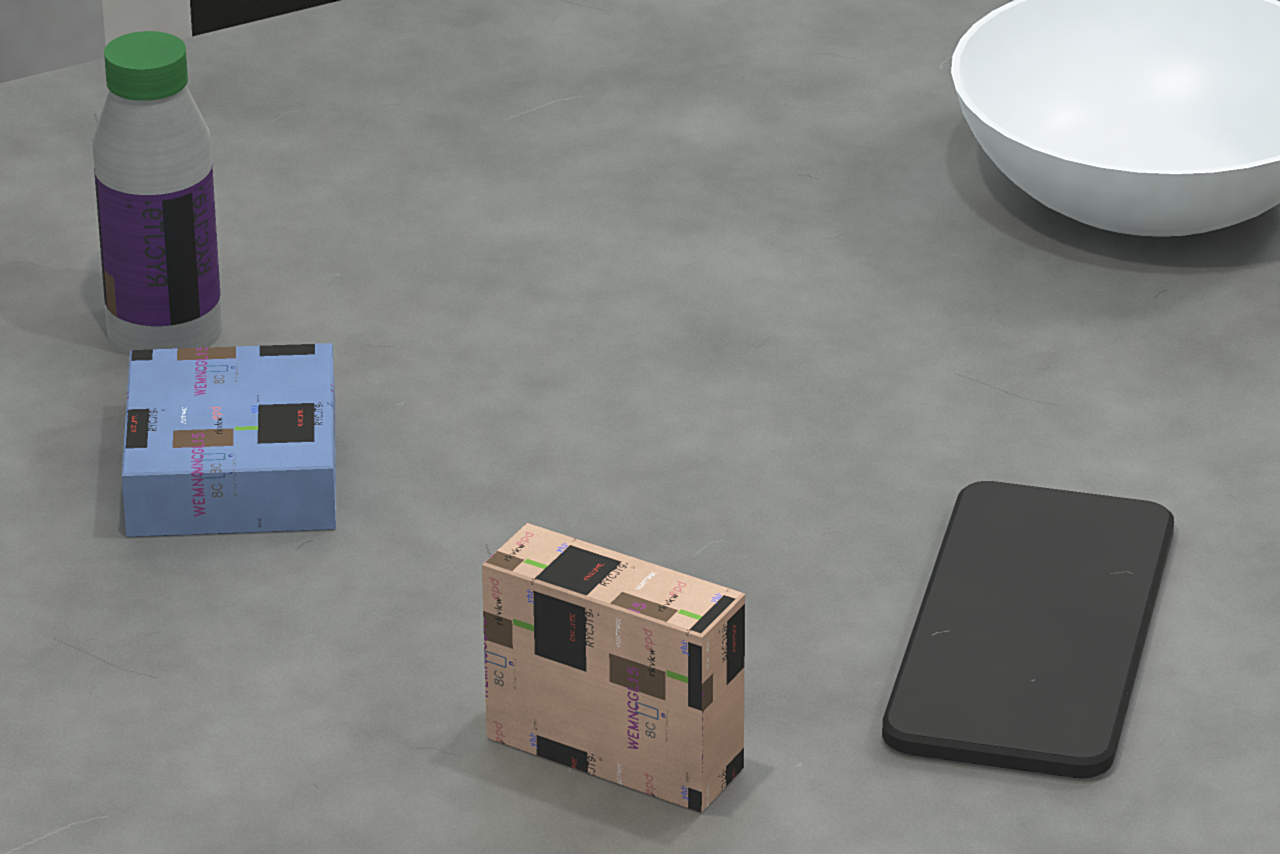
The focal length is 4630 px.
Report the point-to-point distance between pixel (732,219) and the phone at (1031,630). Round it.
1 foot
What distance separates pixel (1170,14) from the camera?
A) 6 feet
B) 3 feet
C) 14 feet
A
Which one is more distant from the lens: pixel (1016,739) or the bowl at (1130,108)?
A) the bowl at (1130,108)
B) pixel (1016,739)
A
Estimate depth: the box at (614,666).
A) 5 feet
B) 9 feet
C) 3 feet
A
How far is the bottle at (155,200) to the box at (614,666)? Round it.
1 foot
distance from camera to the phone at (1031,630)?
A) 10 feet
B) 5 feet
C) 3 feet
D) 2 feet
B
